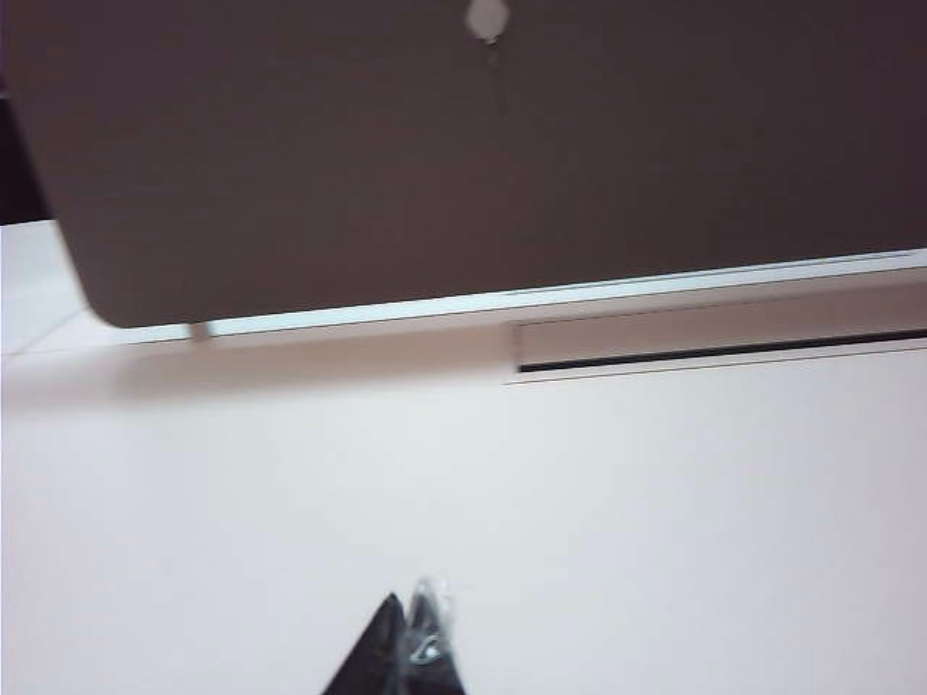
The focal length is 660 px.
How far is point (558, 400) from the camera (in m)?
0.47
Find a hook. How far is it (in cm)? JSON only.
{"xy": [488, 23], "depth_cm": 51.9}
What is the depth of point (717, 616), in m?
0.29
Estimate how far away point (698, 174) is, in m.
0.56
